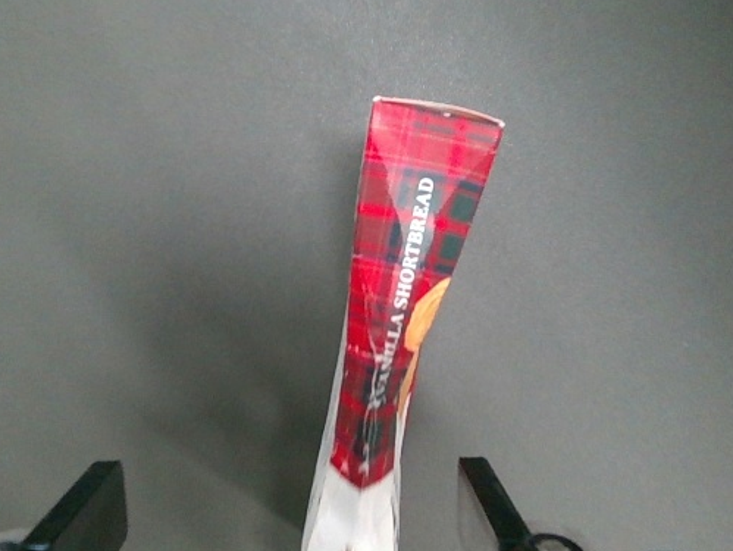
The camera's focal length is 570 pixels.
Operator: From the red cookie box @ (413, 276), how far is the spot at (210, 410)? (Unit: cm)
Robot: 16.6 cm
Operator: depth of the red cookie box @ (413, 276)
(Unit: cm)
Robot: 18.0 cm
Operator: Say the depth of the spot at (456, 177). (Unit: cm)
Robot: 17.9 cm
